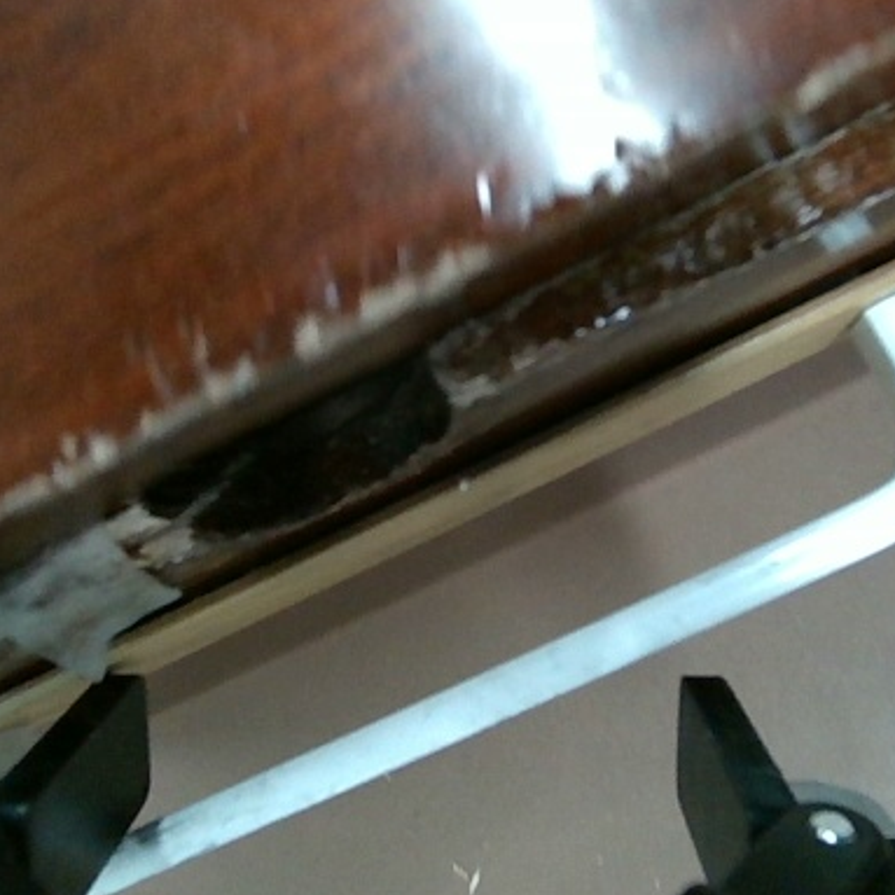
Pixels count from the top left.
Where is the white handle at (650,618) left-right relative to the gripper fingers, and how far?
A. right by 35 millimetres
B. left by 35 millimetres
A. right by 35 millimetres

